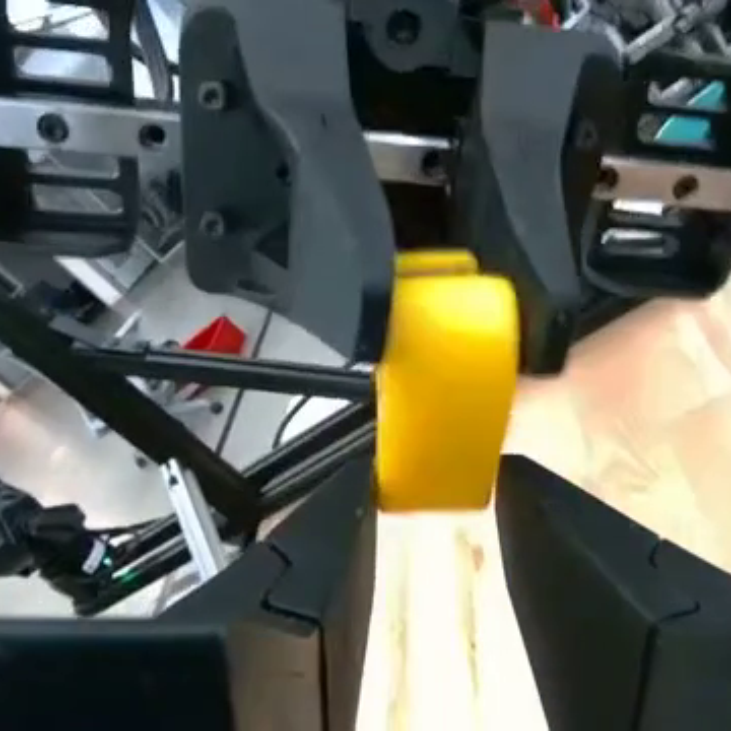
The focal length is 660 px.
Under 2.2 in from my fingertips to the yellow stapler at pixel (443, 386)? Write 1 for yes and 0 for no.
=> 1
